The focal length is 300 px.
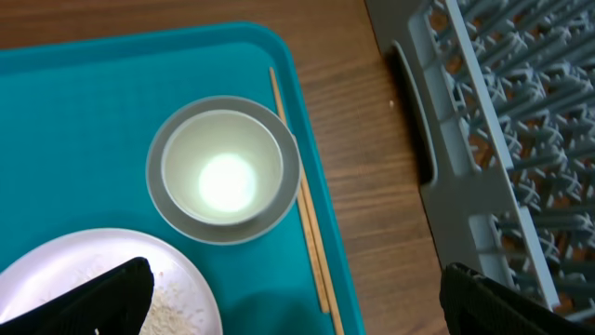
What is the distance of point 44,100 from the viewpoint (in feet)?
0.90

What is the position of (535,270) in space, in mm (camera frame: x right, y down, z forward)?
(163, 70, 206)

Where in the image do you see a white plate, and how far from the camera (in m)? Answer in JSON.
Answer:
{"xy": [181, 274], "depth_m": 0.254}

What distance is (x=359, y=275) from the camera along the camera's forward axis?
28.6 cm

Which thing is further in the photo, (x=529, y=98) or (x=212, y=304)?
(x=529, y=98)

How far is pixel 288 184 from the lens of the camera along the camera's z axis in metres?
0.24

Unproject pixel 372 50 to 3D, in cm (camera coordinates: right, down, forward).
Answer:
(8.3, -13.2, 33.8)

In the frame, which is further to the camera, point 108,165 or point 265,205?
point 108,165

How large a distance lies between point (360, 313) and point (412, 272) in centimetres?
6.9

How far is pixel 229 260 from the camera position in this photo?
269 millimetres

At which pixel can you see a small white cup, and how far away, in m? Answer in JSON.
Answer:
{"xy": [221, 177], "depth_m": 0.275}

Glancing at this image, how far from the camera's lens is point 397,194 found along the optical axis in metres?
0.31

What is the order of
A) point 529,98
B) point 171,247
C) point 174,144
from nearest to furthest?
point 174,144, point 171,247, point 529,98

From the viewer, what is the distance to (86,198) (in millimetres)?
261

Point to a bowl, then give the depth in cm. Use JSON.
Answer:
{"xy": [284, 199], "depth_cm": 24.0}

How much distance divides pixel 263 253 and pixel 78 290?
0.21m

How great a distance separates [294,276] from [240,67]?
0.689 feet

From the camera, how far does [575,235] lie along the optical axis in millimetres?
305

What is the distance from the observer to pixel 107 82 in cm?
28.4

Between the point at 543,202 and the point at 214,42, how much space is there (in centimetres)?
37.8
